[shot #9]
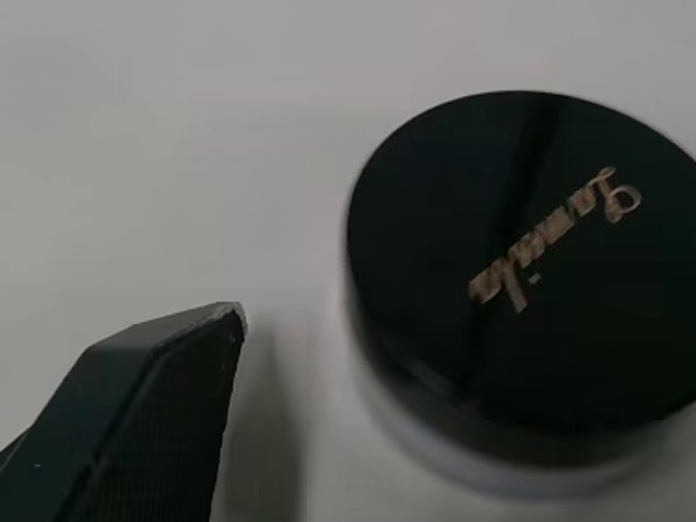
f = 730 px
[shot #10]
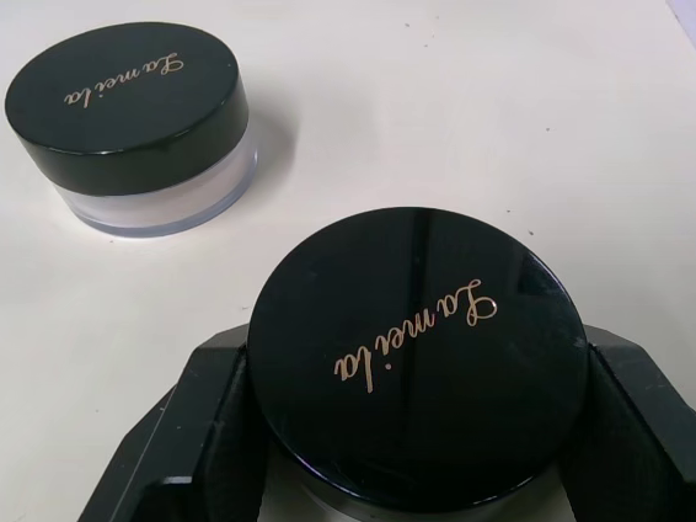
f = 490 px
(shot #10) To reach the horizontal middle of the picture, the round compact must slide right.
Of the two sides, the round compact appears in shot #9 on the right.
